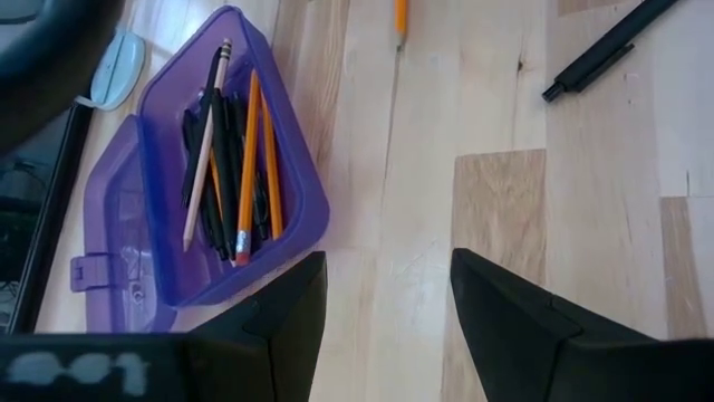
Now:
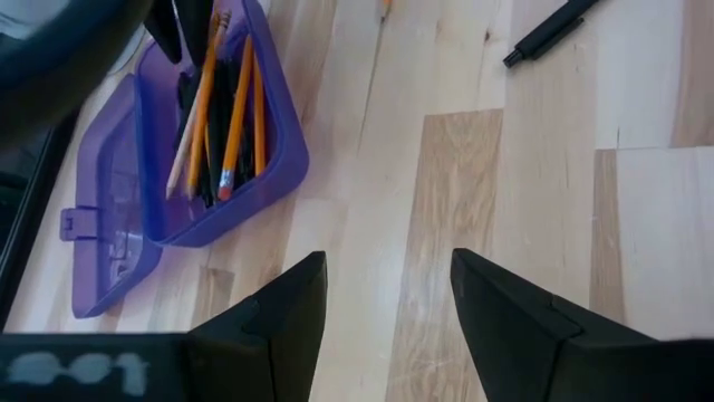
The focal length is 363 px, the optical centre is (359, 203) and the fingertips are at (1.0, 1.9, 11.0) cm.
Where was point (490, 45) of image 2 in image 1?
[524, 76]
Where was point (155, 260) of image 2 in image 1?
[170, 321]
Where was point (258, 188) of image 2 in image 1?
[277, 249]
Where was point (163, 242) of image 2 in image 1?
[177, 306]
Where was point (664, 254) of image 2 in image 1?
out of view
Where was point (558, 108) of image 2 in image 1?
[611, 148]
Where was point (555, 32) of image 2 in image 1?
[601, 62]
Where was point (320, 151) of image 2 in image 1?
[341, 197]
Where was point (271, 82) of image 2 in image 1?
[282, 125]
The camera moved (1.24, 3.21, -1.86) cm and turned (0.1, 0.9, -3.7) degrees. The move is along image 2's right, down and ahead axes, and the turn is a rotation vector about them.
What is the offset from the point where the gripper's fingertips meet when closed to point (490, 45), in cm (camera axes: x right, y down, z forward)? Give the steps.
Match in image 1: (524, 76)
Lens distortion: small
With the camera's turn undone = (524, 76) rotated by (-0.1, -0.9, 3.7) degrees = (525, 88)
Parallax in y = 88 − 45 = 43 px
Pixels from centre = 88 − 203 = -115 px
Depth = (focal length × move down − pixels from centre × move ahead) ÷ parallax = (363 × 3.21 − (-115) × (-1.86)) ÷ 43 = (1165.23 − 213.9) ÷ 43 = 951.33 ÷ 43 = 22.1 cm
Right of the camera ≈ 8.1 cm
Down from the camera ≈ -9.8 cm
From the fingertips = (right, down, depth) − fingertips = (8.1, -9.8, 22.1) − (1.0, 1.9, 11.0) = (7.1, -11.7, 11.1) cm
Between the fingers? no
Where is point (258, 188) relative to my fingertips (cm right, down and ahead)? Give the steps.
Match in image 1: (277, 249)
Lens distortion: small
With the camera's turn undone = (277, 249) rotated by (-0.1, -0.9, 3.7) degrees = (268, 244)
Parallax in y = 244 − 188 = 56 px
Pixels from centre = 244 − 203 = 41 px
Depth = (focal length × move down − pixels from centre × move ahead) ÷ parallax = (363 × 3.21 − 41 × (-1.86)) ÷ 56 = (1165.23 − (-76.26)) ÷ 56 = 1241.49 ÷ 56 = 22.2 cm
Right of the camera = (x − centre x) × depth ÷ focal length = (258 − 359) × 22.2 ÷ 363 = -6.2 cm
Down from the camera = (y − centre y) × depth ÷ focal length = (188 − 203) × 22.2 ÷ 363 = -0.9 cm
From the fingertips = (right, down, depth) − fingertips = (-6.2, -0.9, 22.2) − (1.0, 1.9, 11.0) = (-7.2, -2.8, 11.2) cm
Between the fingers? no
